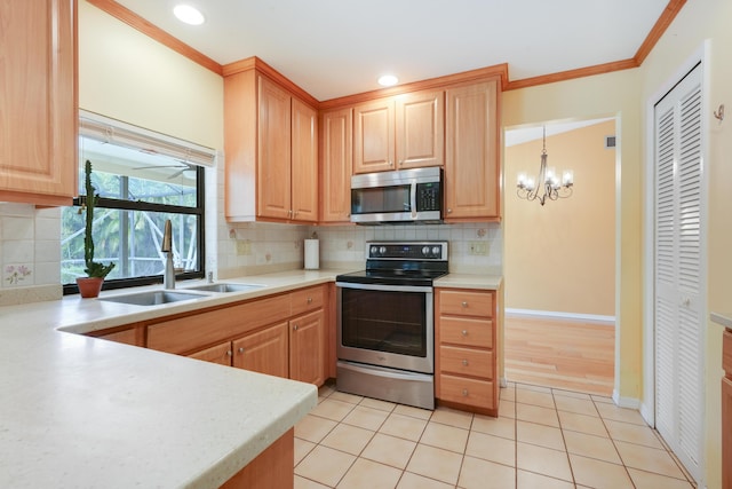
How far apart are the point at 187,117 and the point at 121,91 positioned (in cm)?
39

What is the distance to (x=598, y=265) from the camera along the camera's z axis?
449 cm

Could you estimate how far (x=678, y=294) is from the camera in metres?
1.73

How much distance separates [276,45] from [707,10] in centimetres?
214

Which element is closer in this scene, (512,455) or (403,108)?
(512,455)

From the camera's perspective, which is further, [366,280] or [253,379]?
[366,280]

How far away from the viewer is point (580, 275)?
4609 millimetres

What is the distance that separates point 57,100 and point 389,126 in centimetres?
201

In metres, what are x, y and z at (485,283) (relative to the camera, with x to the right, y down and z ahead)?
(0.76, 0.25, 2.18)

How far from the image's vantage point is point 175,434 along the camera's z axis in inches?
18.4

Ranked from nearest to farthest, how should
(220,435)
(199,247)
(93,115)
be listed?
(220,435) < (93,115) < (199,247)

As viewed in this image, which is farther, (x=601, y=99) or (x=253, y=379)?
(x=601, y=99)

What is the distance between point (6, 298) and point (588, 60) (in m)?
3.46

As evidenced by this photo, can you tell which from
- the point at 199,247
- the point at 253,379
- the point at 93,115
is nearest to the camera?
the point at 253,379

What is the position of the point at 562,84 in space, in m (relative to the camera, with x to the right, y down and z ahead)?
(1.43, -1.16, 2.49)

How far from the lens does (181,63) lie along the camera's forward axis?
212 centimetres

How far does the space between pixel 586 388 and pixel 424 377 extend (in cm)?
133

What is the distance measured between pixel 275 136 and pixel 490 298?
73.2 inches

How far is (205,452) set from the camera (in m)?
0.43

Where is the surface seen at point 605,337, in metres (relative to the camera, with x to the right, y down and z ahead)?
(2.67, 1.03, 3.81)

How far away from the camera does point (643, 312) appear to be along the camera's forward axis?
7.26ft

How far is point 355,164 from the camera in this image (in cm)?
285

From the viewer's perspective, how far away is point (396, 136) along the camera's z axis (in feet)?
8.86
